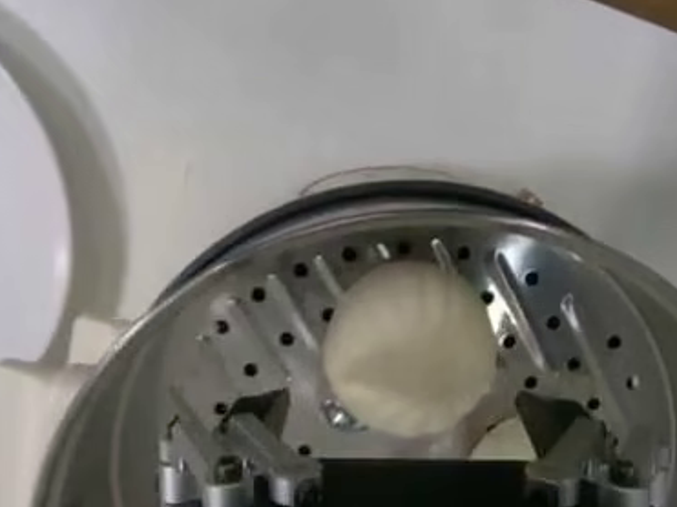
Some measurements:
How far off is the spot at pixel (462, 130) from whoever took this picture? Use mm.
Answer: 408 millimeters
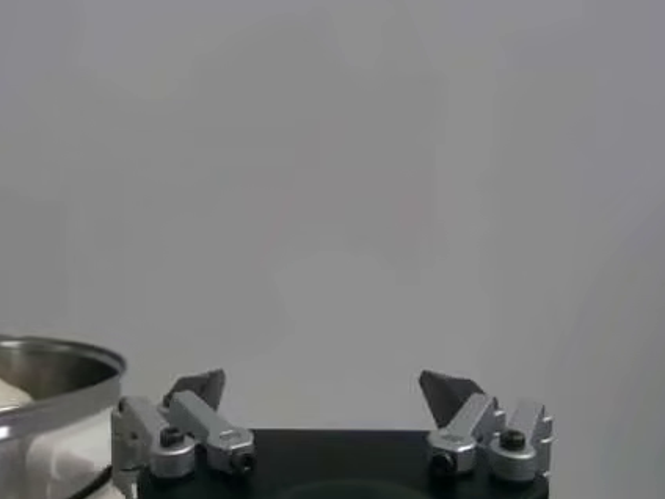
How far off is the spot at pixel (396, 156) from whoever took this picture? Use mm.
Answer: 602 millimeters
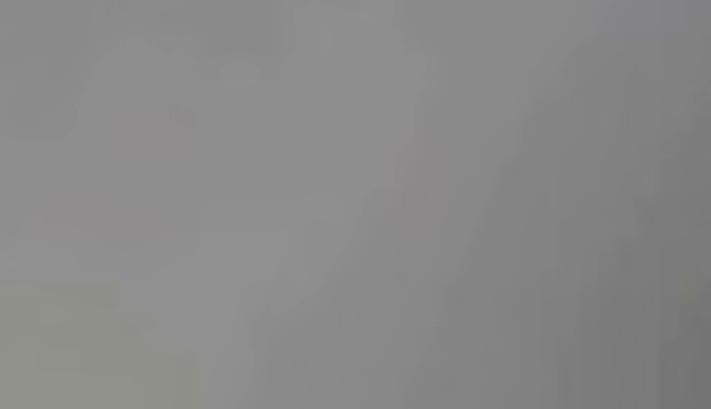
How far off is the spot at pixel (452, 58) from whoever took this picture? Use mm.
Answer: 547 millimeters
